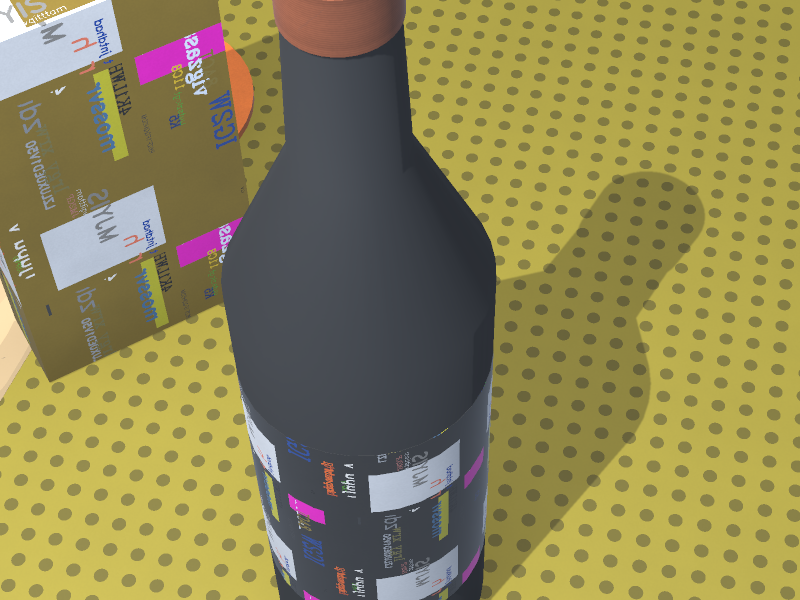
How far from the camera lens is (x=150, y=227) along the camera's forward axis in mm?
609

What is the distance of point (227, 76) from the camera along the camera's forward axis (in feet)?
1.876

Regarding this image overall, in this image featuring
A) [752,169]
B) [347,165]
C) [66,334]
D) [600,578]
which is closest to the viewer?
[347,165]

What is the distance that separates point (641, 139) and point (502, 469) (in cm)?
18.1

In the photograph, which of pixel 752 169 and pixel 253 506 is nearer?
pixel 253 506

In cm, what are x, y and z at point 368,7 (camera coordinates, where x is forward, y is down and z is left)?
(34.6, -6.3, 0.7)

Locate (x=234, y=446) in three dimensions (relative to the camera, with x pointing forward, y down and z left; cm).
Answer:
(62.8, 5.7, 6.5)

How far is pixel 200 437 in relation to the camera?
631 mm

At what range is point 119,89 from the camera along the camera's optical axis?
0.549 m

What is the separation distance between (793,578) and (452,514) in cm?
16.1

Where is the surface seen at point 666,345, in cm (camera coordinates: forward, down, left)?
(65.1, 1.8, -10.8)

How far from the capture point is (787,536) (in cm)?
60.0

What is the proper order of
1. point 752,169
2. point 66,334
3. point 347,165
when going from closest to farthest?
1. point 347,165
2. point 66,334
3. point 752,169

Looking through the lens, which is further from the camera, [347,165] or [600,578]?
[600,578]

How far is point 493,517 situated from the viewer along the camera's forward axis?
0.607m

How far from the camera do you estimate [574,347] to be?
25.66 inches

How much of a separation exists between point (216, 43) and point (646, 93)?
0.249 meters

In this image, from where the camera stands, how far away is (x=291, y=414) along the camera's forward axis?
1.453 feet

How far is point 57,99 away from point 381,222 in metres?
0.183

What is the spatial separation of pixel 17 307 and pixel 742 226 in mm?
303

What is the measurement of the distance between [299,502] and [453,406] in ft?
0.216

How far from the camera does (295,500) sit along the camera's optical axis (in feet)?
1.592

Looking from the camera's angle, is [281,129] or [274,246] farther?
[281,129]
